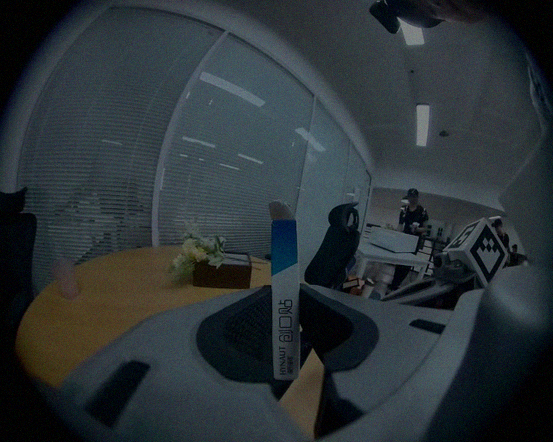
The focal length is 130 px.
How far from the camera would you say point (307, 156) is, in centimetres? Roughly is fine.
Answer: 124 centimeters
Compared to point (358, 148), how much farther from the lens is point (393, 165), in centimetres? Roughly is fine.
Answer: 67 centimeters
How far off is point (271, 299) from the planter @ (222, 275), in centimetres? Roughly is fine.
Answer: 38 centimeters
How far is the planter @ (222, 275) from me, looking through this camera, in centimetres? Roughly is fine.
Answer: 40 centimeters
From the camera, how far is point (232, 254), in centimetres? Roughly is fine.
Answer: 49 centimeters
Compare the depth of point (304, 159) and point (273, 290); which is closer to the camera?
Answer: point (273, 290)
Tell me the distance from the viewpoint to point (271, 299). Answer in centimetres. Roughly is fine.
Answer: 10 centimeters
